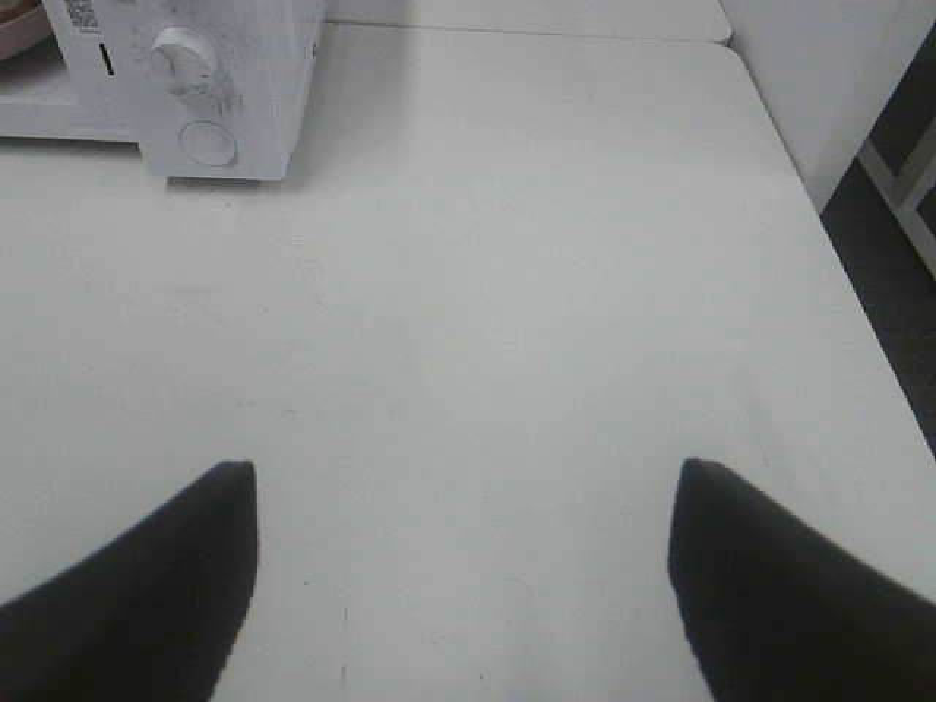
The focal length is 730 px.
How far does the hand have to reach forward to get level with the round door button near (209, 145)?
39.4 cm

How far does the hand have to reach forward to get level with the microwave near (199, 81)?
35.2 cm

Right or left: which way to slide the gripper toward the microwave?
left

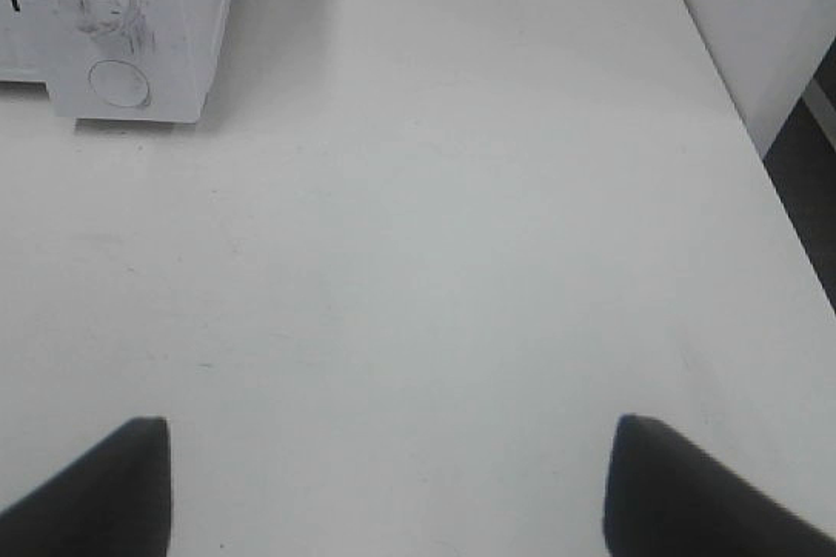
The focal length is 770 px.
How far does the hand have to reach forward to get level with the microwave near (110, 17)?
35.2 cm

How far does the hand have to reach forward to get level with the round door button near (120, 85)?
39.4 cm

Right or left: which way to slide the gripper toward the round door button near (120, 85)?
left

